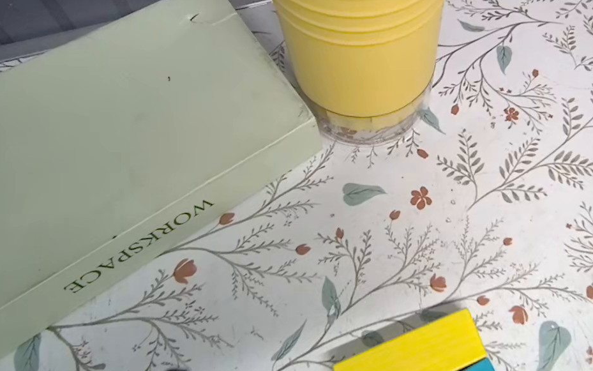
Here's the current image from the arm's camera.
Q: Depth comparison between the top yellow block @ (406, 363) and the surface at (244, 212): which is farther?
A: the surface at (244, 212)
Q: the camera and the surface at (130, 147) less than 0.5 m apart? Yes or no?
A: yes
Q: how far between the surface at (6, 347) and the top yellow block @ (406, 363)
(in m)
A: 0.246 m
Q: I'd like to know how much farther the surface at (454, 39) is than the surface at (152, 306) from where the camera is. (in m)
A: 0.052 m
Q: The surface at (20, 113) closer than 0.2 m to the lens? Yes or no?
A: no
